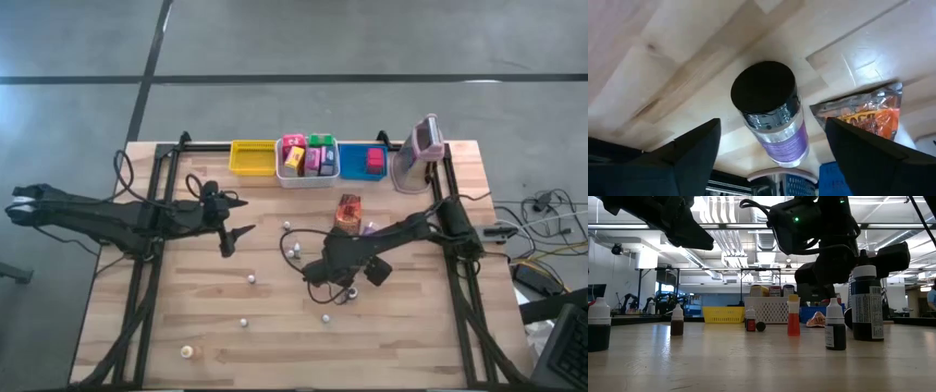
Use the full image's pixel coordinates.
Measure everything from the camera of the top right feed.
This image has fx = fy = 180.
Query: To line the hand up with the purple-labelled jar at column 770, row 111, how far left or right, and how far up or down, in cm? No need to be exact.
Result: left: 1 cm; up: 1 cm
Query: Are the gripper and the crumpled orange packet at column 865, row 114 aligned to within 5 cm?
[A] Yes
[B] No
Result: [B]
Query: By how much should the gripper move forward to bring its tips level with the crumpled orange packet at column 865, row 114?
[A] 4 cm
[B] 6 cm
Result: [B]
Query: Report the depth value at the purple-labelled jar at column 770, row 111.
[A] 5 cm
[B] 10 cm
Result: [B]
